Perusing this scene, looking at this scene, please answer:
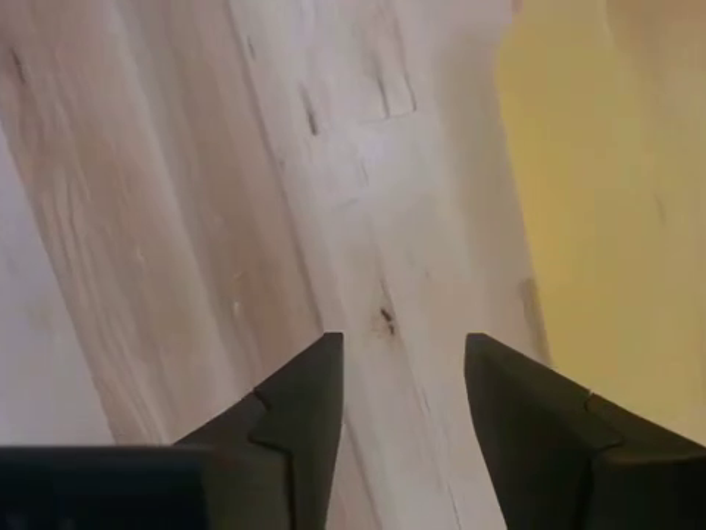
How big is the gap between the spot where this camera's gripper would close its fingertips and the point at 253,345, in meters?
0.075

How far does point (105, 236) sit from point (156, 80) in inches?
2.09

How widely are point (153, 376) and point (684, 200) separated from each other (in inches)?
8.35

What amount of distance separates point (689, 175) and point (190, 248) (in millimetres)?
193

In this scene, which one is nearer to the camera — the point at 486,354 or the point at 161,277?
the point at 486,354

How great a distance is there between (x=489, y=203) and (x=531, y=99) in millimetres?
41

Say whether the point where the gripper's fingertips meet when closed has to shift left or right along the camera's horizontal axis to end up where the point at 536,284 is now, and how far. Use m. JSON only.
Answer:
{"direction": "right", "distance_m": 0.058}

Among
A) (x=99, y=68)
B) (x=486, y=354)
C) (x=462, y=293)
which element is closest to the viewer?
(x=486, y=354)

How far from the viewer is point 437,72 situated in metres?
0.168

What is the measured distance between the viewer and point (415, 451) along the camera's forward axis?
180mm

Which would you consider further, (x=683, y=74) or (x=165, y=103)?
(x=683, y=74)

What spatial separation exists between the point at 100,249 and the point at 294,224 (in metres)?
0.063

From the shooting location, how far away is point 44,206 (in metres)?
0.152

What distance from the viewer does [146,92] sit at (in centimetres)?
15.4

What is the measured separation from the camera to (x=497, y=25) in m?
0.170

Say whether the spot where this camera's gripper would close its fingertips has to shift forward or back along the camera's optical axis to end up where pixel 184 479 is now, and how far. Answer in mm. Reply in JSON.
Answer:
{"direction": "back", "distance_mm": 73}

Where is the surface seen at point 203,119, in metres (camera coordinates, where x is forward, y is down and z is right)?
(0.157, -0.047, -0.049)

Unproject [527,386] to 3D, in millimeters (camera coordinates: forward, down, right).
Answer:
(76, 20, 28)

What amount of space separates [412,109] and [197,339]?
0.109 m

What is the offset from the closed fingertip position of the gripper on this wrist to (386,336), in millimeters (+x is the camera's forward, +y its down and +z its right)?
(65, 7, 0)

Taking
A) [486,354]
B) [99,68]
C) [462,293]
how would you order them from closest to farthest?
[486,354] → [99,68] → [462,293]

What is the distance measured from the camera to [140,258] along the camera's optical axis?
0.158m

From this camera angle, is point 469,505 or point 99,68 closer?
point 99,68

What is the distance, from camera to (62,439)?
0.159 metres

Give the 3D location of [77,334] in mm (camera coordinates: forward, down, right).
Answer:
(157, 23, -91)

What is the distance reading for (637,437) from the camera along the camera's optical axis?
0.196 ft

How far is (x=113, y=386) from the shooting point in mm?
160
